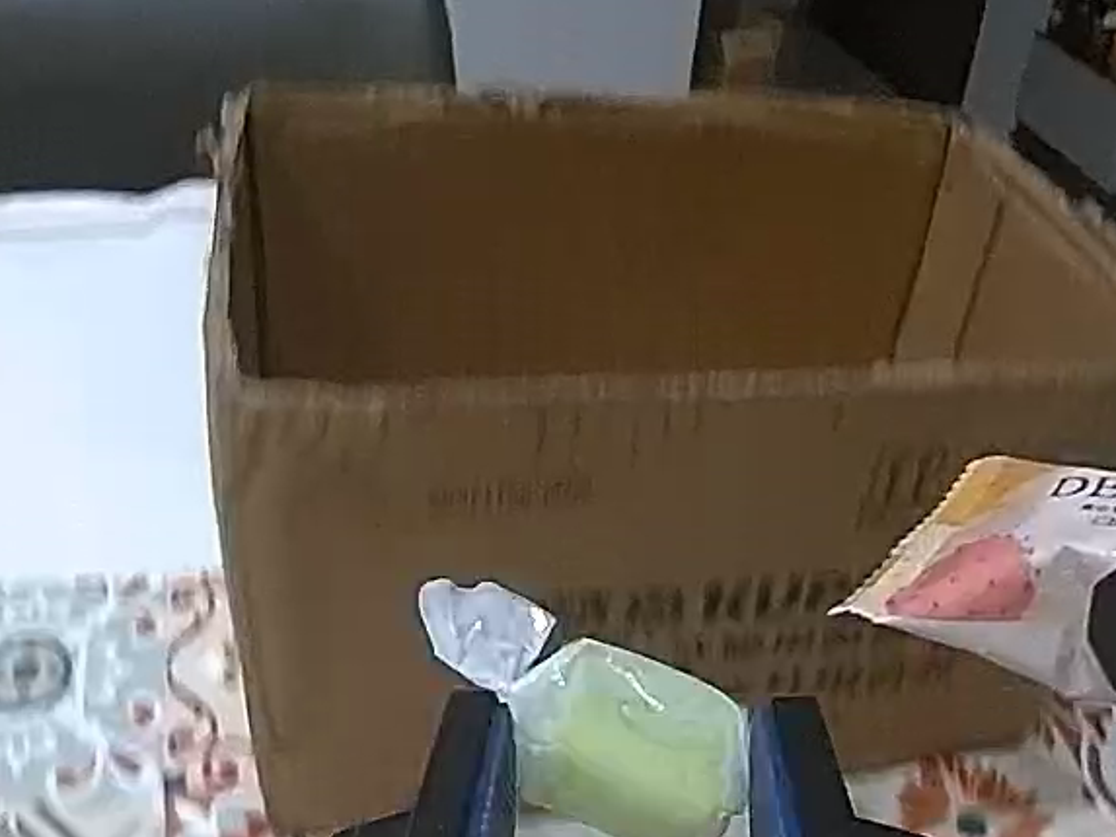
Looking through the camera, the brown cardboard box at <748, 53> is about 148.5 cm away.
